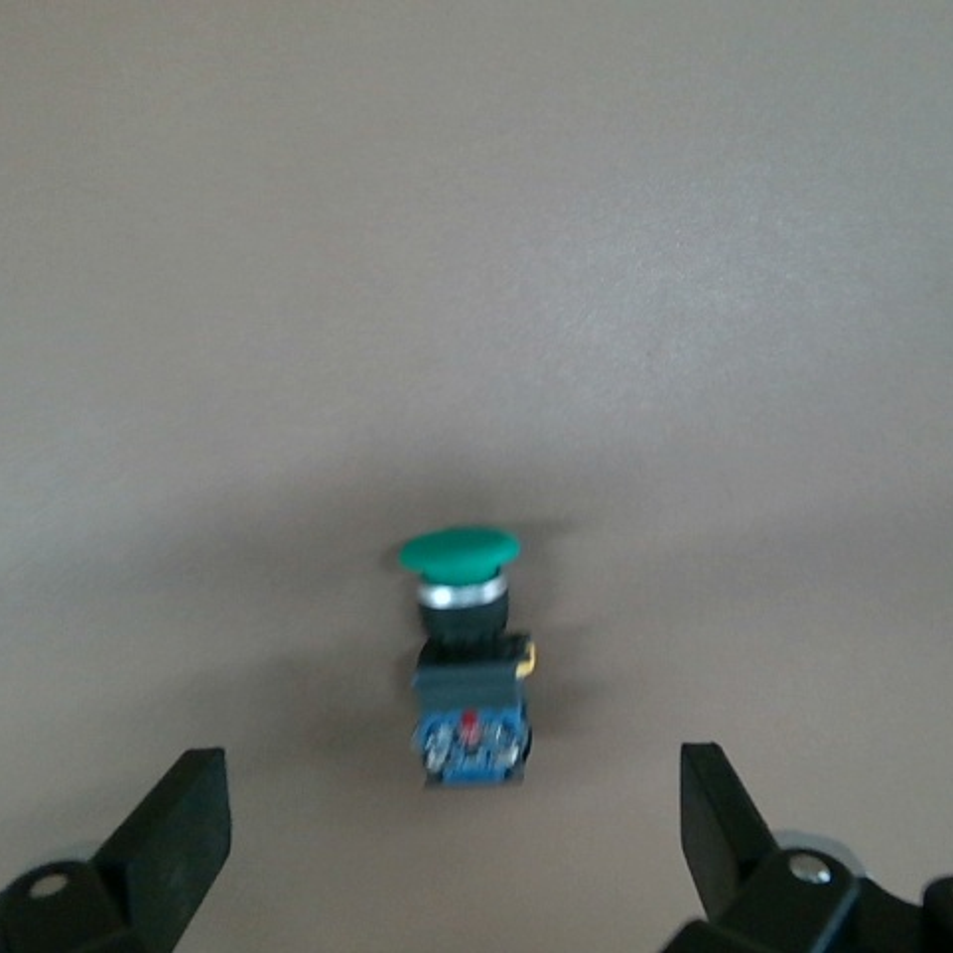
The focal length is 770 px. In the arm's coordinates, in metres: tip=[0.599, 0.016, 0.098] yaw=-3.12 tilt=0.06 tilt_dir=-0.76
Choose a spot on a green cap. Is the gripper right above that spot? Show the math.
Green cap: pixel (463, 554)
Going straight down, the gripper lands at: (480, 647)
Error right in the image ≈ -0.005 m
Error up in the image ≈ 0.030 m
Image right, in the arm's axes = (cos(yaw), sin(yaw)) = (cos(-3.12), sin(-3.12)) = (-1.000, -0.022)
Image up, in the arm's axes = (-sin(yaw), cos(yaw)) = (0.022, -1.000)
Move = error right × image right + error up × image up = -0.005 × (-1.000, -0.022) + 0.030 × (0.022, -1.000) = (0.006, -0.030) m
Goal = tip + move = (0.599, 0.016) + (0.006, -0.030) = (0.605, -0.014) m
Distance to move = √(0.006² + (-0.030)²) = 0.031 m
Lined up (within 0.02 m)? 0.031 ≥ 0.02, so no
